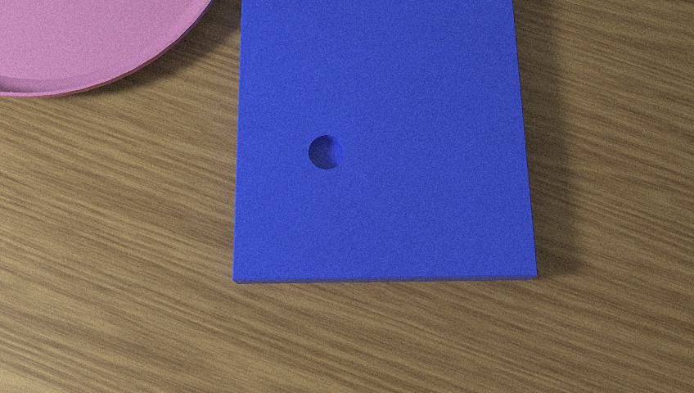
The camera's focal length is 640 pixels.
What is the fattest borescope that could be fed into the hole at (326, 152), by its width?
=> 1.4cm
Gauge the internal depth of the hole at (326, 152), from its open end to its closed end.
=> 0.5cm
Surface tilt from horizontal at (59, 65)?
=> 0 deg
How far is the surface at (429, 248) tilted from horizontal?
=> 0 deg
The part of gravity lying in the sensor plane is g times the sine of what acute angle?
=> 15 deg
